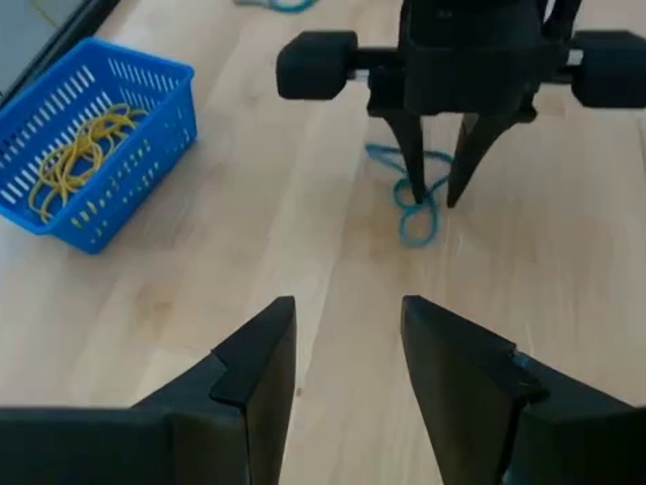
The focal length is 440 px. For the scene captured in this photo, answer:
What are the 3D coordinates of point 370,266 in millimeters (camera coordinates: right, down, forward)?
(30, 15, 274)

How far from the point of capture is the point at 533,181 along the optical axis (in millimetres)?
296

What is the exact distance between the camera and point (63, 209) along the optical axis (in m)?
0.246

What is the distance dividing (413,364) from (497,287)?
0.604 feet

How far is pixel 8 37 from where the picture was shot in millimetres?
1970

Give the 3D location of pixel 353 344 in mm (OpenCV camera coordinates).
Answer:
(17, 58, 249)

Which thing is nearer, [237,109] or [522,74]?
[522,74]

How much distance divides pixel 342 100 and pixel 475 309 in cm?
19.5

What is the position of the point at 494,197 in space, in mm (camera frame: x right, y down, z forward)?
(113, -30, 292)

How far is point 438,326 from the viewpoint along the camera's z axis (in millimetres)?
86

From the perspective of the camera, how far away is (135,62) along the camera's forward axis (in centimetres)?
32.1

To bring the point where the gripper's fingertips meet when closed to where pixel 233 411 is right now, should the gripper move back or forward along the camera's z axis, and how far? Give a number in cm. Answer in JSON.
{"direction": "back", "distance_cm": 5.5}

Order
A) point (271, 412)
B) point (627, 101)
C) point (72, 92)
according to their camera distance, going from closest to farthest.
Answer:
point (271, 412)
point (627, 101)
point (72, 92)

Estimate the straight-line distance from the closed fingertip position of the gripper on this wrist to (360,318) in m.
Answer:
0.150

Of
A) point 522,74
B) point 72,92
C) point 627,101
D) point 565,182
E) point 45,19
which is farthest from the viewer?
point 45,19

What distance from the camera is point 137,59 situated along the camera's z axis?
1.043 ft

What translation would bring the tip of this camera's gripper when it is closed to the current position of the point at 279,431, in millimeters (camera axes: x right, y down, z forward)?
(-15, 17, -26)

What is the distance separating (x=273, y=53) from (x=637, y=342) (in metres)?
0.347

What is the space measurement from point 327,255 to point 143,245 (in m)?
0.129

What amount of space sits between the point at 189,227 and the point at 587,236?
257 millimetres

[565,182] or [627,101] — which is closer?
[627,101]

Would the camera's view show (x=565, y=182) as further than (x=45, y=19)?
No

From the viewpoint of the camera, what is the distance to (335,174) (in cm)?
31.4

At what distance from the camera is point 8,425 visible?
0.109 feet

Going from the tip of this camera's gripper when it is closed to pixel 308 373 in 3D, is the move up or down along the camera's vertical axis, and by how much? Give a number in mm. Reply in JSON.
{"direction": "down", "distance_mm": 53}

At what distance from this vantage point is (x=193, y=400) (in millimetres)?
57

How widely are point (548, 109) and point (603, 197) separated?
82 mm
